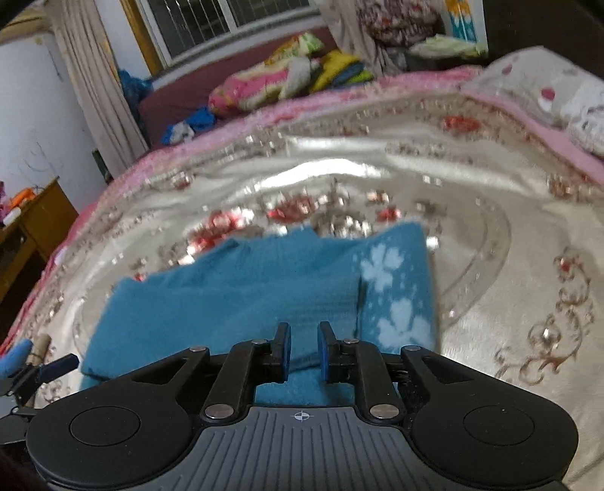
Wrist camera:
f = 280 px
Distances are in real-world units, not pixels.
The distance of point 119,86 from point 446,58 is about 90 inches.
The estimated distance from point 506,191 to point 325,234 is 11 inches.
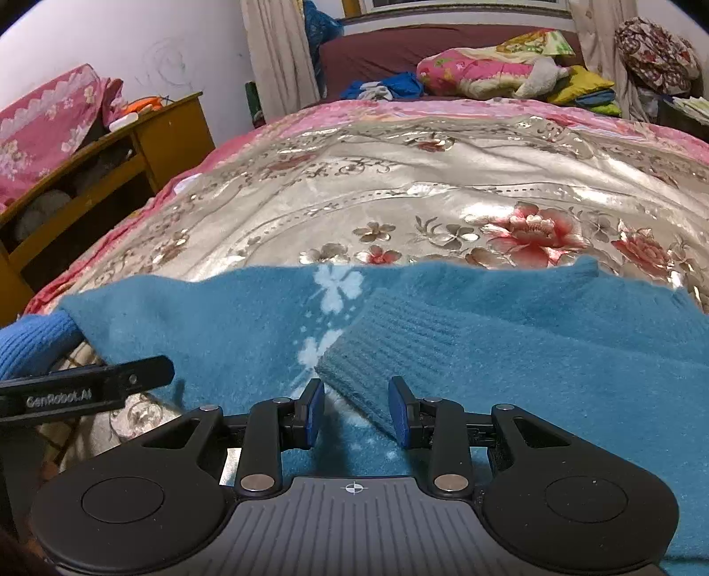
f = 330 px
The distance of point 257,86 from point 488,227 is about 84 inches.
The estimated distance from point 439,178 to point 148,420 is 16 inches.
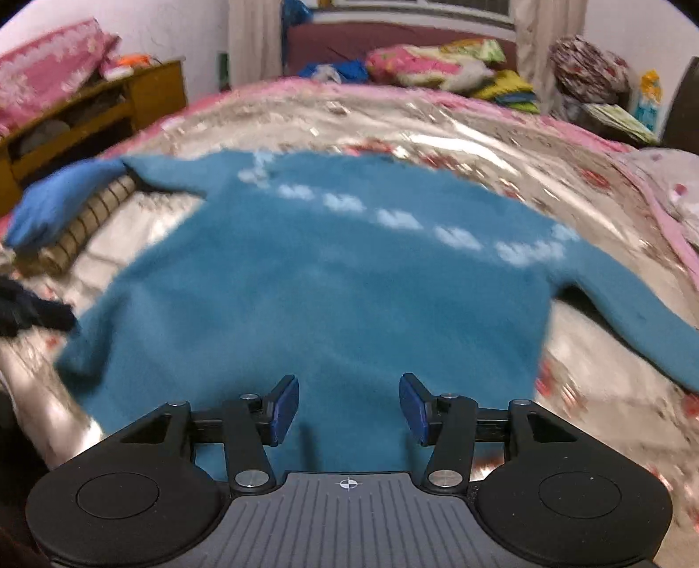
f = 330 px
The distance of point 433,351 from point 230,263 is about 8 inches.
The estimated distance from point 480,230 to point 629,365 is 9 inches.
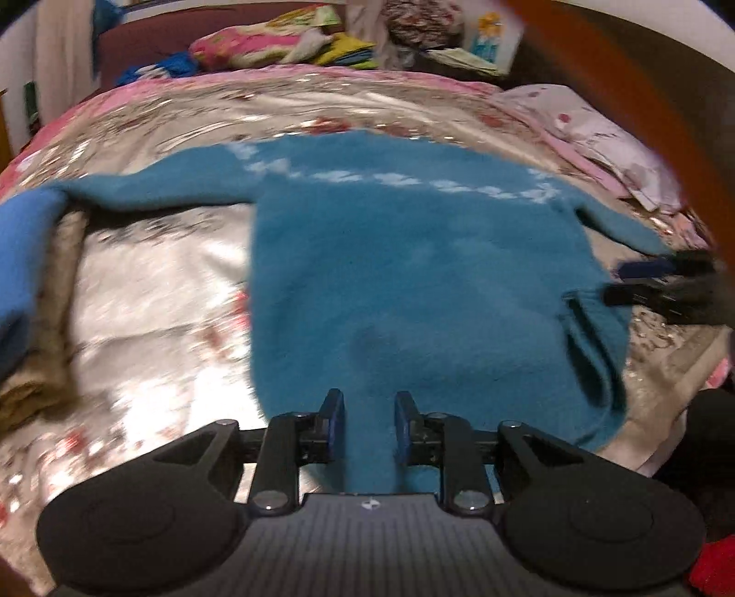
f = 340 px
The distance of point 319,77 from point 451,297 is about 34 inches.
The estimated distance from point 165,128 to point 355,211 is 17 inches.
